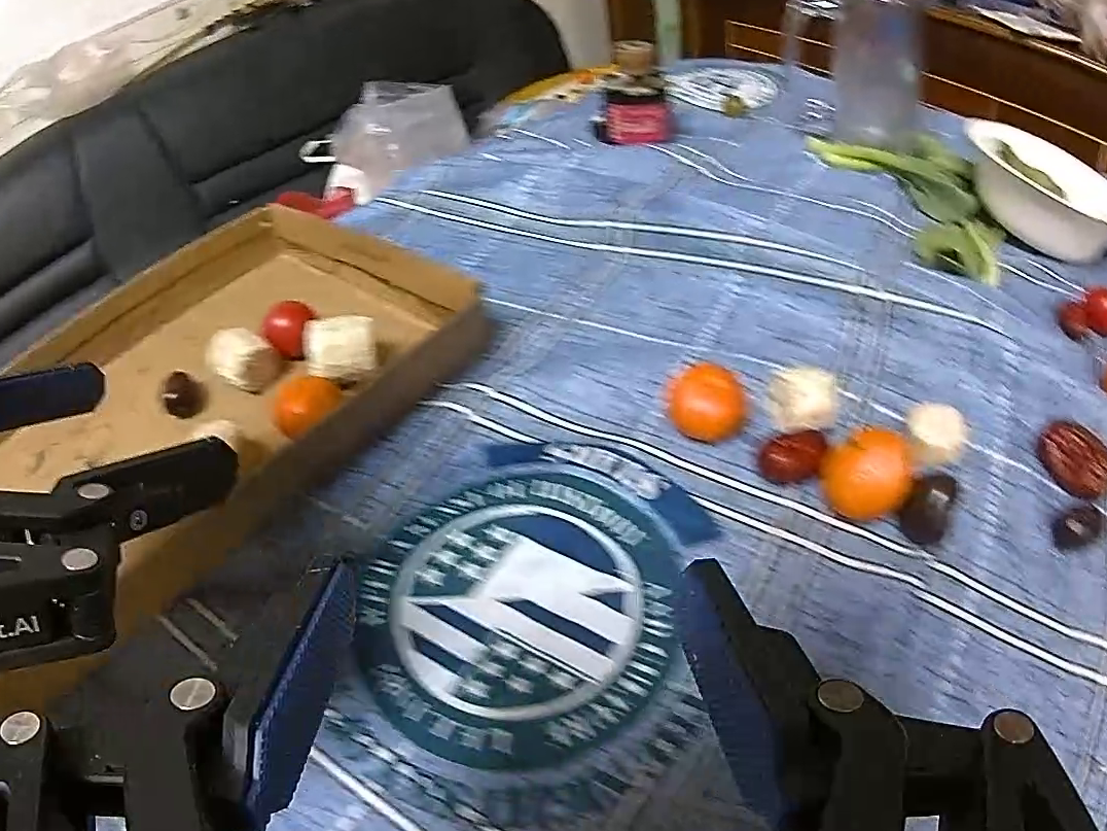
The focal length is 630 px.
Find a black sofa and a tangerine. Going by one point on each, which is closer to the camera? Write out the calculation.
Black sofa: pixel (276, 136), depth ≈ 102.0 cm
Tangerine: pixel (705, 401), depth ≈ 24.2 cm
Comparison: 24.2 < 102.0
Closer to the camera: tangerine
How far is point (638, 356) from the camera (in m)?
0.30
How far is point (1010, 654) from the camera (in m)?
0.16
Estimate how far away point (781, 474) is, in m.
0.23
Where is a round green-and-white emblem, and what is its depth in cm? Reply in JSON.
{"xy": [523, 630], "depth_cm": 20.5}
